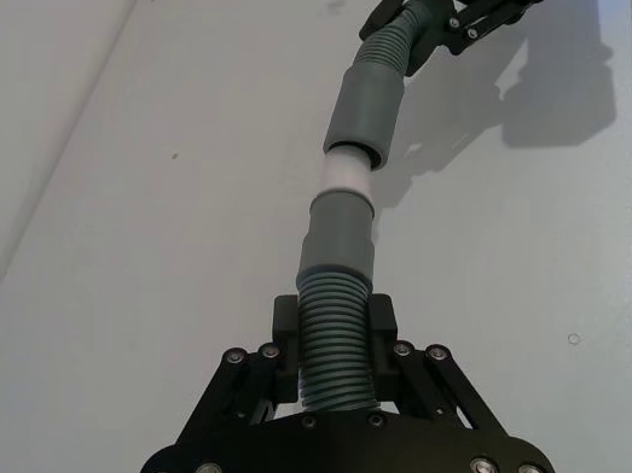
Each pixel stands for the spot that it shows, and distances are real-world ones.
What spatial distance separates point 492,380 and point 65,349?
10.31 inches

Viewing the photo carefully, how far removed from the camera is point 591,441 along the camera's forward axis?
178mm

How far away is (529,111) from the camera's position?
256 mm

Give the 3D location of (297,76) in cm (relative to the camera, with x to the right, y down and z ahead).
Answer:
(-1.3, -11.5, 34.7)

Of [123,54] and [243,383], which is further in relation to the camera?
[123,54]

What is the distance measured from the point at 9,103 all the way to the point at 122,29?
0.479 ft

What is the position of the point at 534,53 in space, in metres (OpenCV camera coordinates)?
(0.124, -0.103, 0.272)

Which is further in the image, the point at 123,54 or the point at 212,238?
the point at 123,54

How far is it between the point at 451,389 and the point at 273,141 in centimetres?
23.1

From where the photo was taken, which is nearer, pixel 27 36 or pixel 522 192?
pixel 522 192

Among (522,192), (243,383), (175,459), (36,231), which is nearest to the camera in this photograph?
(175,459)

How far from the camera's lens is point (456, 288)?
8.92 inches

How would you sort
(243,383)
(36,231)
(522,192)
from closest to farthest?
(243,383), (522,192), (36,231)

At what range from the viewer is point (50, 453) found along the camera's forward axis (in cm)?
27.3

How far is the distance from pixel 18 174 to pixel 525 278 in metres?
0.39

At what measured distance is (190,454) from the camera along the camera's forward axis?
0.331 ft

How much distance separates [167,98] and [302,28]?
0.12 metres

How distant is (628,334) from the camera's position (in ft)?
0.62

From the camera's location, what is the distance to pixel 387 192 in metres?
0.27

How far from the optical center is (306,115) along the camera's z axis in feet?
1.07

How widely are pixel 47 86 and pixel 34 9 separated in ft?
0.20

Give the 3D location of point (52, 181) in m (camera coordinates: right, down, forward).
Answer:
(-0.223, -0.046, 0.401)

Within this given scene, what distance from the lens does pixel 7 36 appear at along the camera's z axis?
38.3cm
